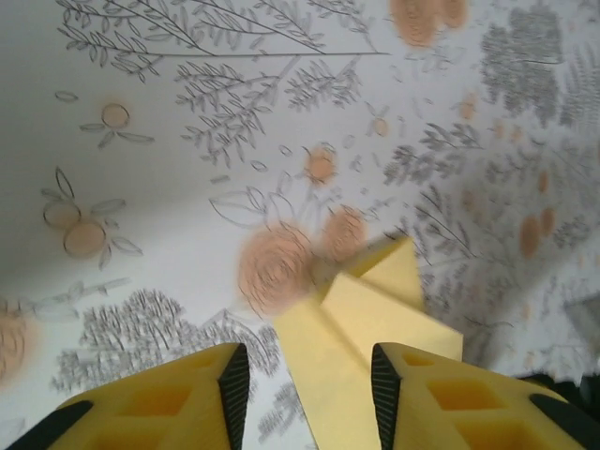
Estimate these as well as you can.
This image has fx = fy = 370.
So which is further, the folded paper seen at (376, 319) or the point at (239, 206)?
folded paper seen at (376, 319)

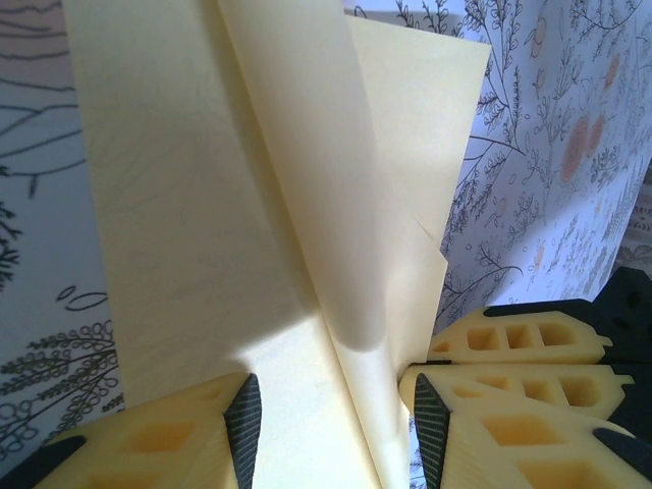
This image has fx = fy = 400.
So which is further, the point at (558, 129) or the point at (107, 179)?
point at (558, 129)

